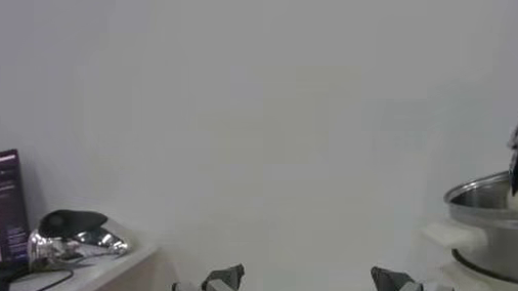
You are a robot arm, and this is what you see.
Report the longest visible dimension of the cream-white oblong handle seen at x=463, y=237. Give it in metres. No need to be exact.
~0.08 m.
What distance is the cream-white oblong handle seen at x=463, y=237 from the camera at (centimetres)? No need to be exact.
~36 cm.
